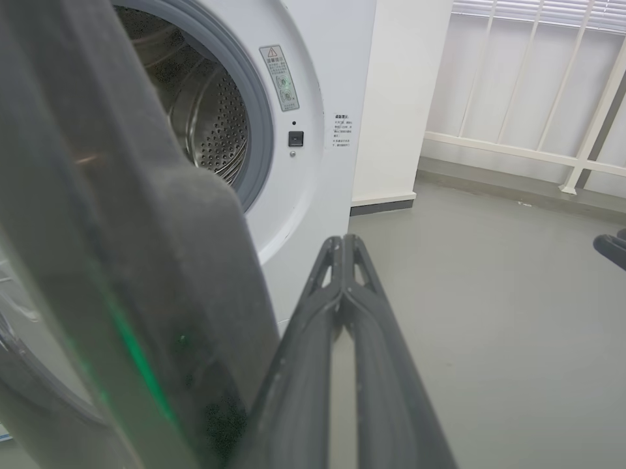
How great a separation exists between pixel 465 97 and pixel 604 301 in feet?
3.976

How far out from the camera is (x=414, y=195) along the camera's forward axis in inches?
54.18

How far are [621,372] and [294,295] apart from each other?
812 millimetres

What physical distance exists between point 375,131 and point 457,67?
825mm

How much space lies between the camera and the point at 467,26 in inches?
57.81

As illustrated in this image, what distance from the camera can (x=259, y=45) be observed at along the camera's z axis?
392 millimetres

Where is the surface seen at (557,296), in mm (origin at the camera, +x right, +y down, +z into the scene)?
(757, 194, 913)

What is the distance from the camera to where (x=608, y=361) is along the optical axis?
0.706m

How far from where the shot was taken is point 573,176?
1557 mm

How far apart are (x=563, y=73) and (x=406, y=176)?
38.31 inches

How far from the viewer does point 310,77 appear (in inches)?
16.70

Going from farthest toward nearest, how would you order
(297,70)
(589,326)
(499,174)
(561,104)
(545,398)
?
(499,174) → (561,104) → (589,326) → (545,398) → (297,70)

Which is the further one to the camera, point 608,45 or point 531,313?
point 608,45

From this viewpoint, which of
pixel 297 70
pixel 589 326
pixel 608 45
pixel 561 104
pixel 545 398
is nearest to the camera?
pixel 297 70

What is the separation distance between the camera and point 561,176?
1.595m

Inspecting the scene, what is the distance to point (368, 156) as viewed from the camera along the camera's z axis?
1195 mm

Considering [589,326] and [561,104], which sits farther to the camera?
[561,104]

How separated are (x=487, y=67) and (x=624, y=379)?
149.4 cm

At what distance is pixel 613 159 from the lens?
4.758 ft

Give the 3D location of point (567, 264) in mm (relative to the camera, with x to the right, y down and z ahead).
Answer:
(924, 111, 1064)

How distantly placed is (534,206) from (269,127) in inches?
60.91

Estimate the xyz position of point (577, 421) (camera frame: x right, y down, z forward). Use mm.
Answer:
(536, 384, 587)

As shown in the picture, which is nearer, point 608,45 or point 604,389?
point 604,389
